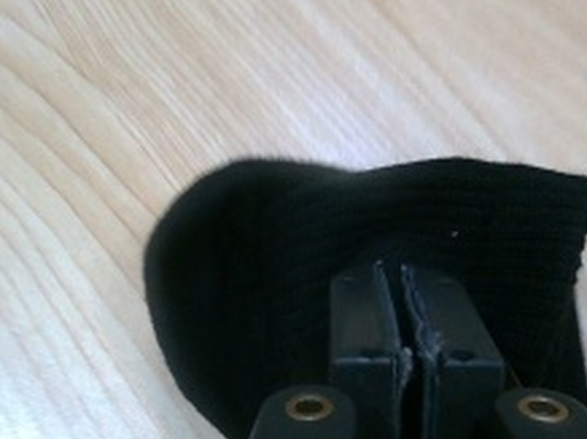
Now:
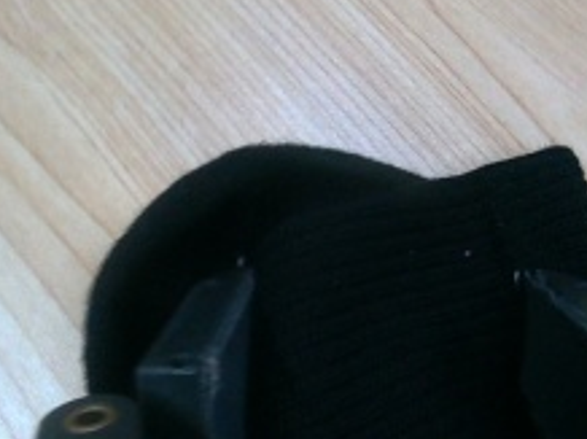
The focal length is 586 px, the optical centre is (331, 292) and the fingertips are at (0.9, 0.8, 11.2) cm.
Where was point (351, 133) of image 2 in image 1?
[344, 144]
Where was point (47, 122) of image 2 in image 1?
[113, 138]
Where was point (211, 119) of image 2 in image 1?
[236, 134]
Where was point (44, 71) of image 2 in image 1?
[111, 99]
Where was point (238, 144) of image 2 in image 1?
[256, 153]
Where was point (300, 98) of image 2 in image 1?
[305, 117]
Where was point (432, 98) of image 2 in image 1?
[409, 116]
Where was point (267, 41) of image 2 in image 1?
[282, 74]
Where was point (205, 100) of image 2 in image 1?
[233, 120]
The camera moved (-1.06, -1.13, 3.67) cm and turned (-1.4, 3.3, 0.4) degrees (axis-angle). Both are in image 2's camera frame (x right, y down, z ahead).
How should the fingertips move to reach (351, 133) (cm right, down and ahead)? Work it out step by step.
In image 1: (344, 144)
Lens distortion: small
With the camera's turn undone = (344, 144) rotated by (1.4, -3.3, -0.4) degrees = (309, 129)
Parallax in x = 309 - 351 = -42 px
Pixels from centre = 309 - 331 = -22 px
Depth = (focal length × move right - pixels from centre × move ahead) / parallax = (586 × (-1.06) - (-22) × 3.67) / (-42) = (-621.16 - (-80.74)) / (-42) = -540.42 / (-42) = 12.9 cm
Right of the camera = (x - centre x) × depth / focal length = (351 - 331) × 12.9 / 586 = 0.4 cm
Down from the camera = (y - centre y) × depth / focal length = (133 - 292) × 12.9 / 586 = -3.5 cm
From the fingertips = (right, down, depth) - fingertips = (0.4, -3.5, 12.9) - (0.9, 0.8, 11.2) = (-0.5, -4.3, 1.7) cm
Would closing now pinch that exact spot? no
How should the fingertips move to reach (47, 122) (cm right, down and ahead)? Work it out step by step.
In image 1: (113, 138)
Lens distortion: small, but the shift is too small to rely on once the turn is undone
Estimated depth ≈ 12.9 cm
Right of the camera = (x - centre x) × depth / focal length = (47 - 331) × 12.9 / 586 = -6.3 cm
Down from the camera = (y - centre y) × depth / focal length = (122 - 292) × 12.9 / 586 = -3.7 cm
From the fingertips = (right, down, depth) - fingertips = (-6.3, -3.7, 12.9) - (0.9, 0.8, 11.2) = (-7.2, -4.5, 1.7) cm
Would closing now pinch that exact spot? no
